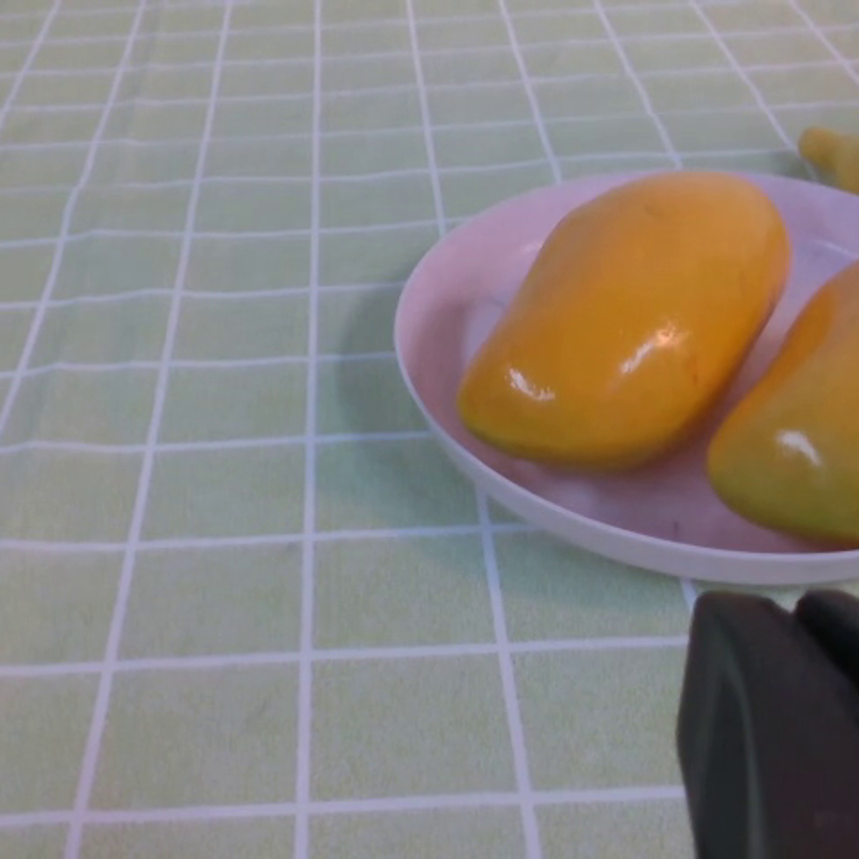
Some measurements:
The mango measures 6.4 cm across.
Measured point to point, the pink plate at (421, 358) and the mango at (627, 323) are 7.7 cm apart.
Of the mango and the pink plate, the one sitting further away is the pink plate.
